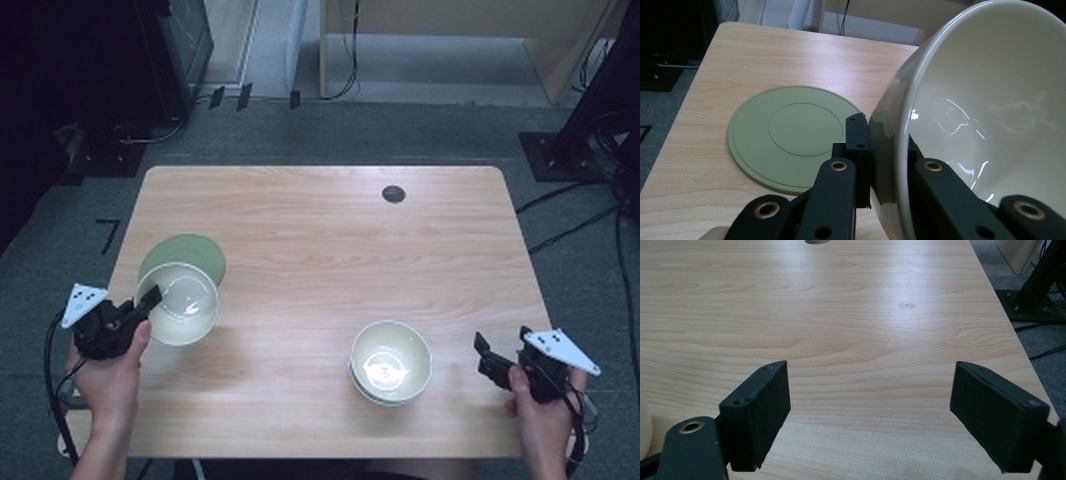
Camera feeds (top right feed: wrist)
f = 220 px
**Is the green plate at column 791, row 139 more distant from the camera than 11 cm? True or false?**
true

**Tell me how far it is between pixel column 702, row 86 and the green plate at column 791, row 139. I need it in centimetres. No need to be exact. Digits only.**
14

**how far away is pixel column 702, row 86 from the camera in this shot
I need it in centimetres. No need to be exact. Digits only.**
26

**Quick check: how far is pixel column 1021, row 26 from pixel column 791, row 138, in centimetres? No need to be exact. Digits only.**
21

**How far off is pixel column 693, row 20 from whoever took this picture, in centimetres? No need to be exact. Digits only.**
103

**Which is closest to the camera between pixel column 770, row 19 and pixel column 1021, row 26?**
pixel column 1021, row 26

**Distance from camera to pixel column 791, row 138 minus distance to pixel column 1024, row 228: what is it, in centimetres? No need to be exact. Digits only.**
18

